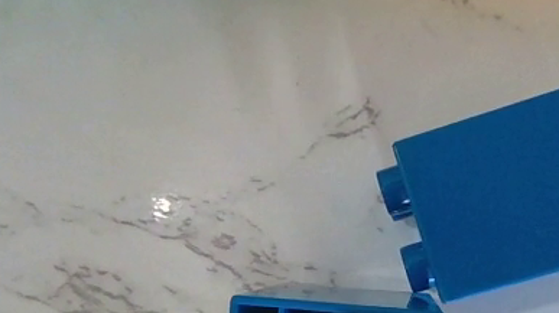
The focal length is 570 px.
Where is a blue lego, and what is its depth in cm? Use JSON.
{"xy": [519, 192], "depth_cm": 10.3}
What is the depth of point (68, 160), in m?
0.154
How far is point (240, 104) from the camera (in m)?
0.148
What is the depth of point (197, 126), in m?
0.149
